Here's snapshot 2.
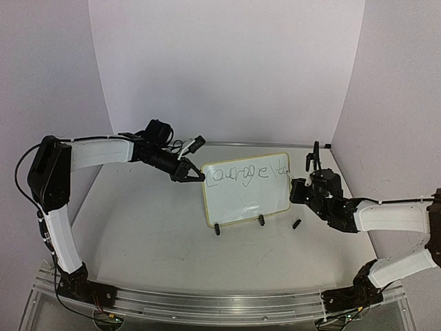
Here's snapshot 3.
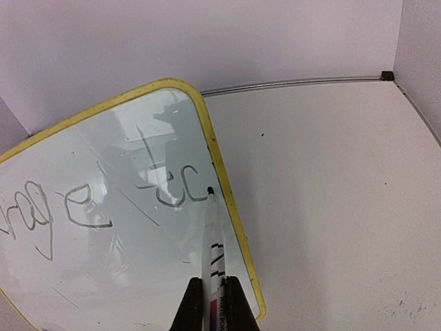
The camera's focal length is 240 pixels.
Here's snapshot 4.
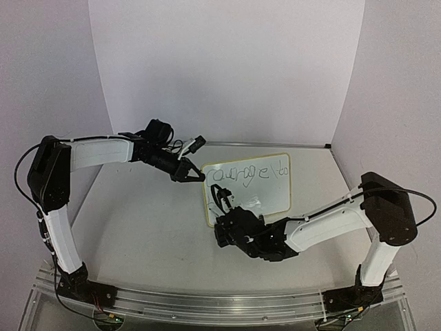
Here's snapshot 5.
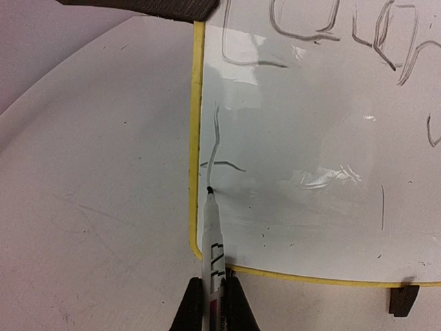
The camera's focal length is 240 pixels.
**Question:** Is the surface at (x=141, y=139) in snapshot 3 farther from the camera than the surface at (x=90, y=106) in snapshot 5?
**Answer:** no

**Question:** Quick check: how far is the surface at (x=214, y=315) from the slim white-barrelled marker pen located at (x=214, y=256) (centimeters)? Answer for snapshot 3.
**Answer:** 3.0

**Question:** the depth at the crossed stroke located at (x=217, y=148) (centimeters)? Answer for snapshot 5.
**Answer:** 12.8

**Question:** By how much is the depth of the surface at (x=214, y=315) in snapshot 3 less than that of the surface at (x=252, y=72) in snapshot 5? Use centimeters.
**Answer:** 3.5

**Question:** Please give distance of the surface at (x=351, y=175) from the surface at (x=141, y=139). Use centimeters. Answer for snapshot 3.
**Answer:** 27.4

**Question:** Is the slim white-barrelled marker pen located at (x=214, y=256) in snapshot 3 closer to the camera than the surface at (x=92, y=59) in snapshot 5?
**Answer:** yes

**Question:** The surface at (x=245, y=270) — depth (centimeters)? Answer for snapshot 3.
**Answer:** 15.9

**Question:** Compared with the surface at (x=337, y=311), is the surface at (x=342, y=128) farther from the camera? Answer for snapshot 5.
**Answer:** no

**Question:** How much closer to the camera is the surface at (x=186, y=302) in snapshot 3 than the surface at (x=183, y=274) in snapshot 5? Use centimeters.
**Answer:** 11.2

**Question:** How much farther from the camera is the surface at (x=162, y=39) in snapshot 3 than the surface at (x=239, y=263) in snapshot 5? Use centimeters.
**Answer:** 29.9

